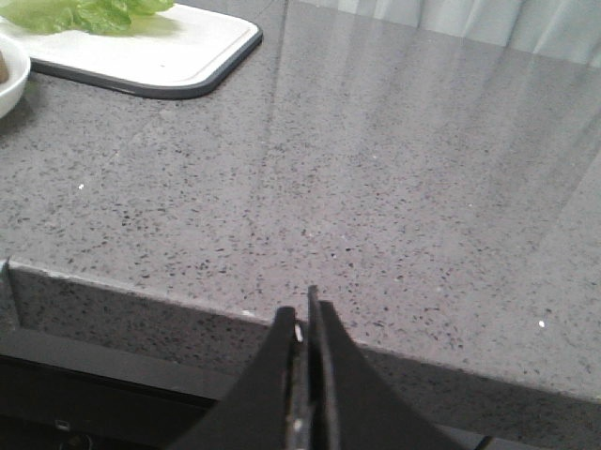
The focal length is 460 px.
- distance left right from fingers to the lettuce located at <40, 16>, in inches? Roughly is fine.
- 8 inches to the left, roughly.
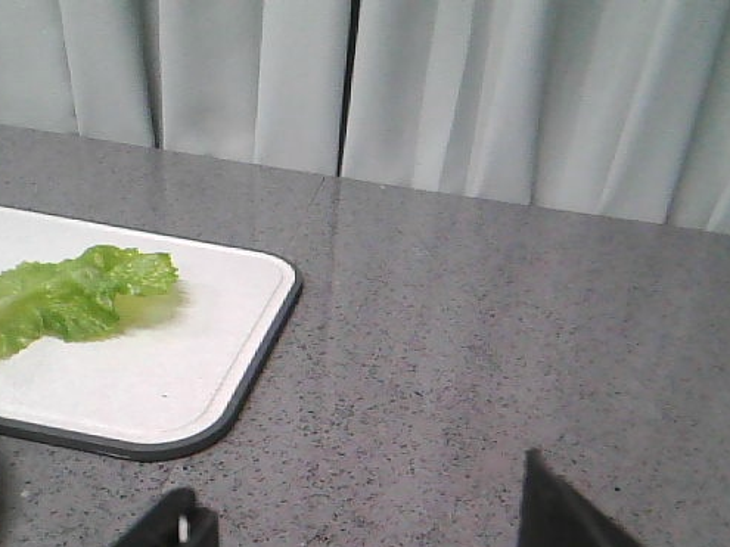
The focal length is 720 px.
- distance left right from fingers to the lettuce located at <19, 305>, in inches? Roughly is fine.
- 8 inches to the left, roughly.
